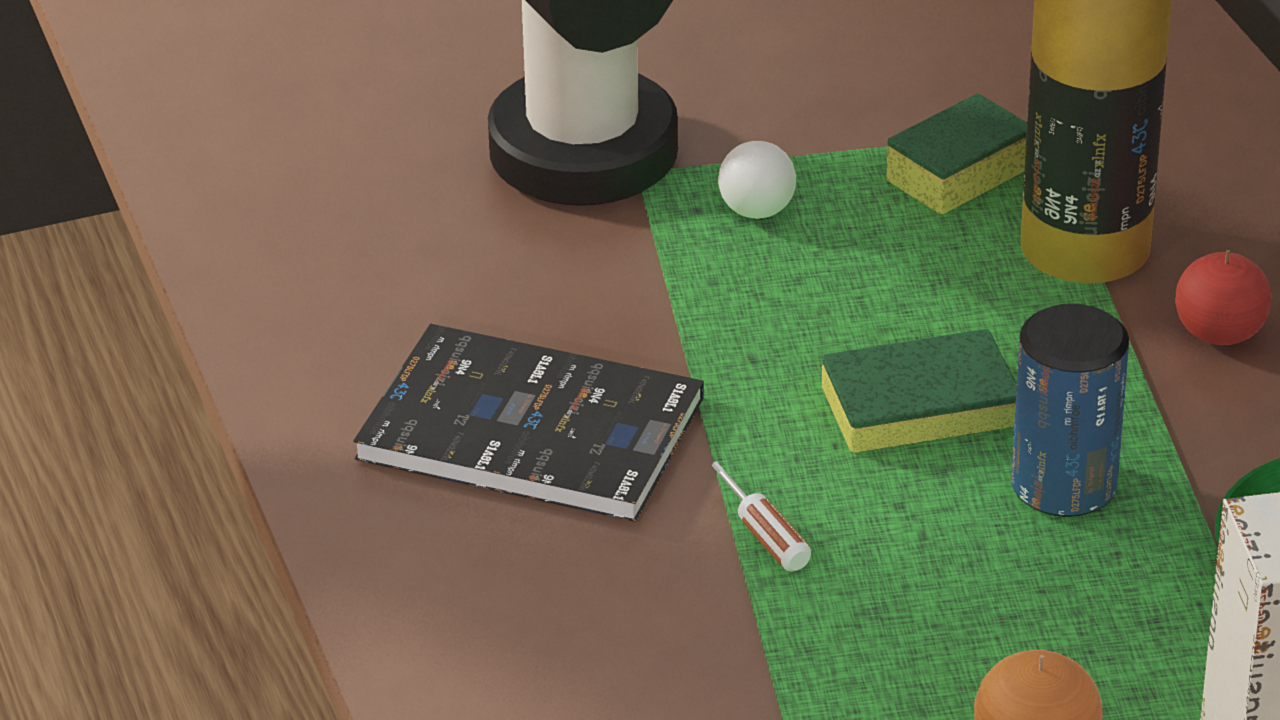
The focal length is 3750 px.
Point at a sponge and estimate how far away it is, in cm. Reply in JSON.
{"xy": [919, 390], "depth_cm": 238.2}
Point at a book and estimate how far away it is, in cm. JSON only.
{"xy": [530, 421], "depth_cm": 238.1}
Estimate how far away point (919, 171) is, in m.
2.572
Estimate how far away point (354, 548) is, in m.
2.314
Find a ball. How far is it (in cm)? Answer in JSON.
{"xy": [757, 179], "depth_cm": 254.0}
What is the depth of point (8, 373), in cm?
366.0
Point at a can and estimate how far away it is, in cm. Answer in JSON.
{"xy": [1069, 409], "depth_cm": 226.5}
